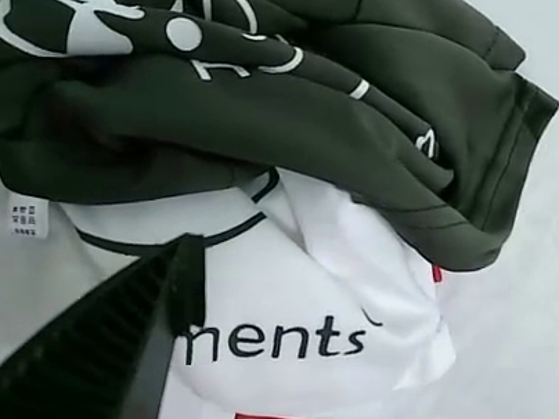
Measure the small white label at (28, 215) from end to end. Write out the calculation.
Actual size: about 1.2 cm
Opposite edges: (28, 197), (28, 237)
Size in the image = 237 - 197 = 40 px
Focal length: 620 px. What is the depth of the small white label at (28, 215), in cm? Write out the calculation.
Depth = focal length * actual size / size in the image = 620 * 1.2 / 40 = 18.6 cm
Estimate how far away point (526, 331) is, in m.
0.285
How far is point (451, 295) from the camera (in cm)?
28.9
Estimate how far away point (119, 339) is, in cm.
10.1
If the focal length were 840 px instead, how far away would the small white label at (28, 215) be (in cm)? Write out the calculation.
Depth = focal length * actual size / size in the image = 840 * 1.2 / 40 = 25.2 cm
